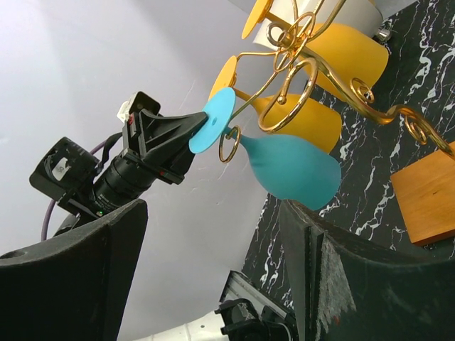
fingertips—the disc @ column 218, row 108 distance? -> 0.156 m
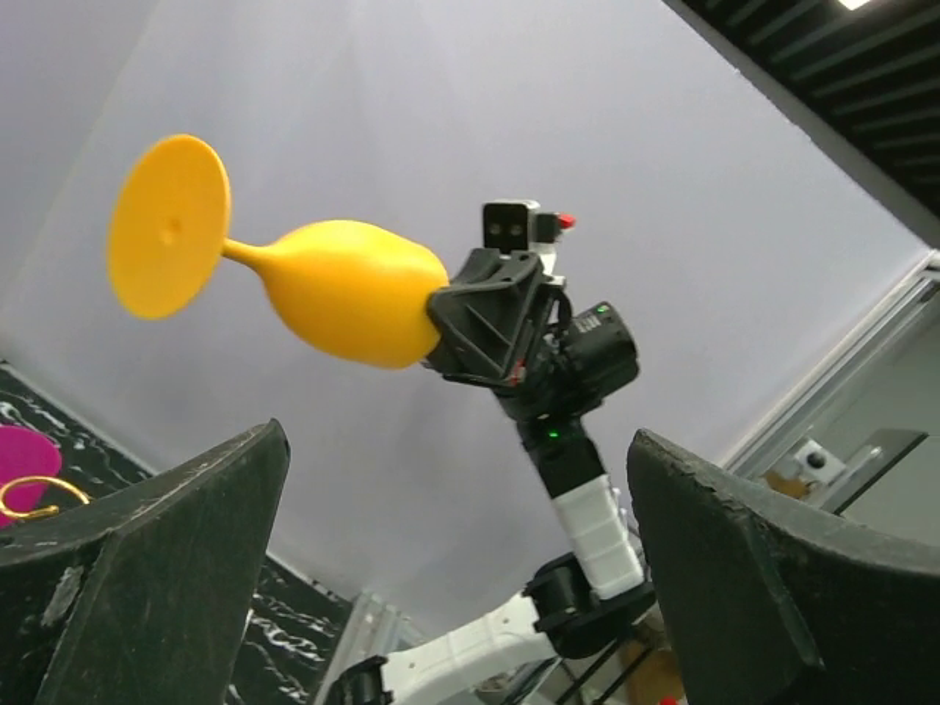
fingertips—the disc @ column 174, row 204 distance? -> 0.154 m
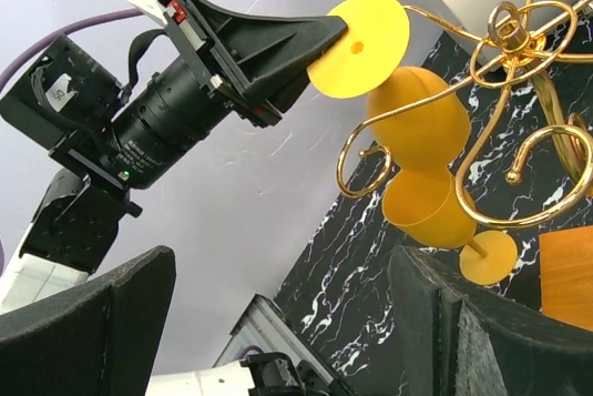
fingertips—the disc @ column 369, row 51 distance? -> 0.185 m
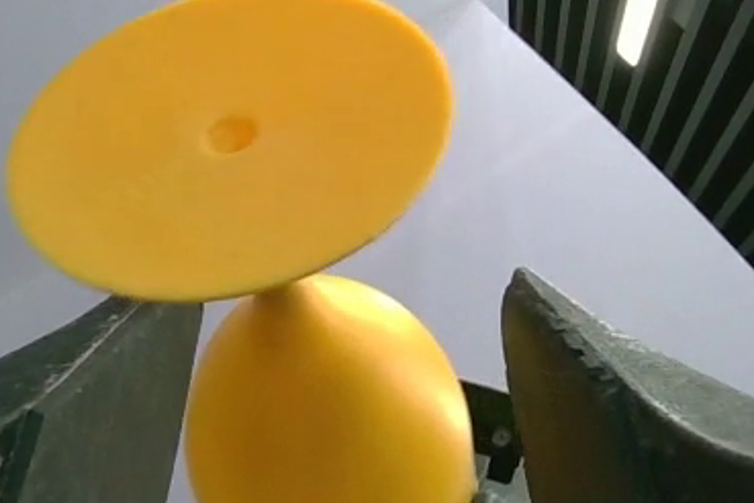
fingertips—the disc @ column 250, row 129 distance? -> 0.041 m
